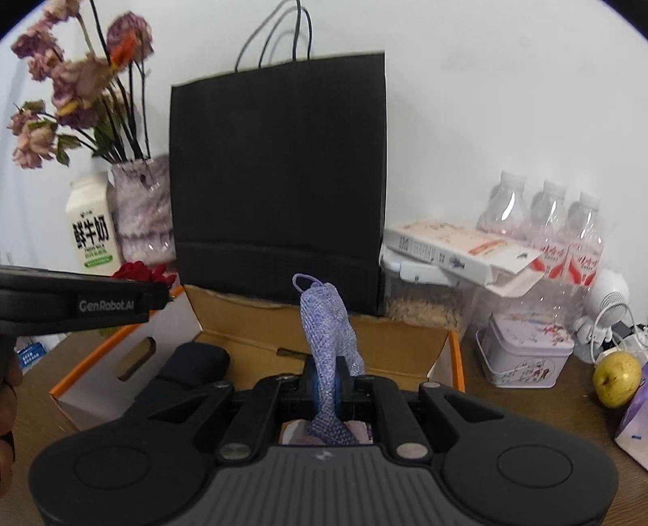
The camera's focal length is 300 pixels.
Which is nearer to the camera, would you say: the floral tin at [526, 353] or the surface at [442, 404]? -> the surface at [442, 404]
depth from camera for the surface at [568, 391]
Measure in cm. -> 26.6 centimeters
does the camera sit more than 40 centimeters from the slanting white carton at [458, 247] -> no
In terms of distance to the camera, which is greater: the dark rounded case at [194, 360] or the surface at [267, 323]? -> the surface at [267, 323]
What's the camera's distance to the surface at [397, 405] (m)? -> 0.079 meters
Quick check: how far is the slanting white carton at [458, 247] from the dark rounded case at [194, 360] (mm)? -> 285 millimeters
